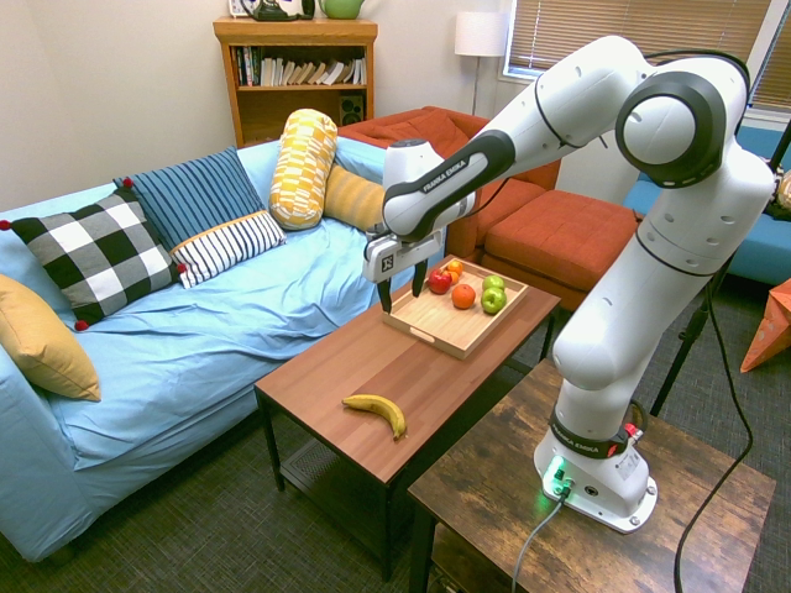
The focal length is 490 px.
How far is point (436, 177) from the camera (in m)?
0.716
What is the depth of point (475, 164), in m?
0.677
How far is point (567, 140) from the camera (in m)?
0.642
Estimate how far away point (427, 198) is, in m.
0.739
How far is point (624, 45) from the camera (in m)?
0.558
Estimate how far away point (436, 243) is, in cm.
102.8
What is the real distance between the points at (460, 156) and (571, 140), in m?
0.147
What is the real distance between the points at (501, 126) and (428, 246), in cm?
38.4
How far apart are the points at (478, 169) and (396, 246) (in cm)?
29.5
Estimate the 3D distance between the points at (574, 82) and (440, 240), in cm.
48.0
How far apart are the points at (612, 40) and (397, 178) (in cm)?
39.8
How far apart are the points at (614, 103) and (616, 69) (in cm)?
3.8
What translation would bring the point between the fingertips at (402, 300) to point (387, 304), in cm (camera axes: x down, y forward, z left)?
0.7, -4.2, 3.2
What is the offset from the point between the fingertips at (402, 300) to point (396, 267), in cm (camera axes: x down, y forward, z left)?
-6.7, -9.5, 1.4
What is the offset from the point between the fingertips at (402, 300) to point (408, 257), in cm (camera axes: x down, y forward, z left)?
-8.8, -8.0, -1.1
